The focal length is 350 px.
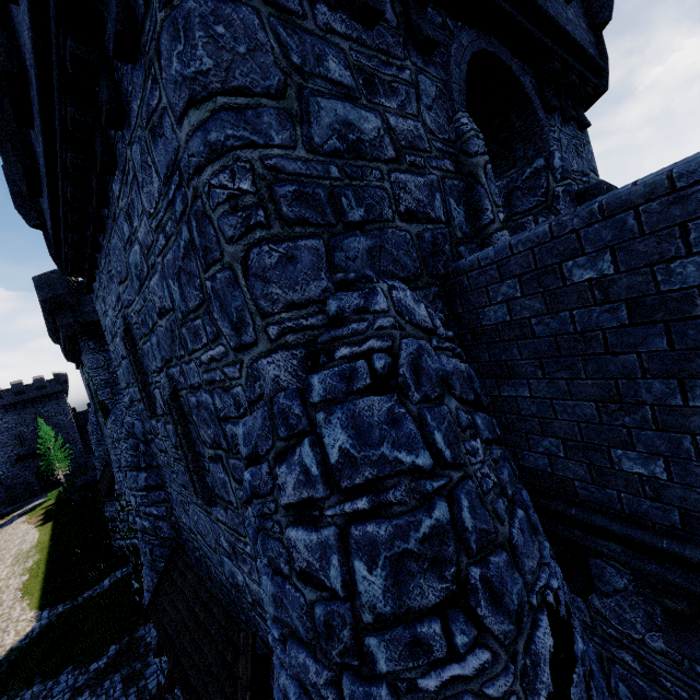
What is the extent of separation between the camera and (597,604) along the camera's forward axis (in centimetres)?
387

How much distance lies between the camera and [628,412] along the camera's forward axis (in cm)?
257

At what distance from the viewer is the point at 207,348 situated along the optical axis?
3.80 metres

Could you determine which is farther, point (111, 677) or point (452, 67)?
point (111, 677)

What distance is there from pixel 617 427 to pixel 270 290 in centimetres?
285

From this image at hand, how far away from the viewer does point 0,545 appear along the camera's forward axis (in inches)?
1268

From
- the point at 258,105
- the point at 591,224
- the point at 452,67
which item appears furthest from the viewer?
the point at 452,67

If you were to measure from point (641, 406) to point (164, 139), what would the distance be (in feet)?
14.9

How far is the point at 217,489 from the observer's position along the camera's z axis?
4.93 metres

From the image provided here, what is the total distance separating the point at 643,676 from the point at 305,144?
6.15 metres

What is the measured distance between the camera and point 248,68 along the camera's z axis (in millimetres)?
2686

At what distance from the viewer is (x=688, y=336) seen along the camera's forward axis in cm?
214

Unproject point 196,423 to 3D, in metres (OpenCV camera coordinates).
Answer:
(-2.15, 1.03, 4.89)

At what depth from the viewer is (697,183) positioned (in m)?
1.93

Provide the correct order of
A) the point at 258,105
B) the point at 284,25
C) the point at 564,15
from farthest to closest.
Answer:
the point at 564,15
the point at 284,25
the point at 258,105

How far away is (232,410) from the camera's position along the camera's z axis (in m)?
3.69

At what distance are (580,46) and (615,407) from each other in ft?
27.4

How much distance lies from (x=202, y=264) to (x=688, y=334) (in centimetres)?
372

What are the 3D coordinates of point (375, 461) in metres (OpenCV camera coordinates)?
(0.17, 0.74, 2.33)

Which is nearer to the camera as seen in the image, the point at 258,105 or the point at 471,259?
the point at 258,105

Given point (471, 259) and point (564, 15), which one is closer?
point (471, 259)

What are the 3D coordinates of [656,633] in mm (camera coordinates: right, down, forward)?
(2945, 2724, 3359)

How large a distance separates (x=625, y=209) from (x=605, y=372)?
1.15 m
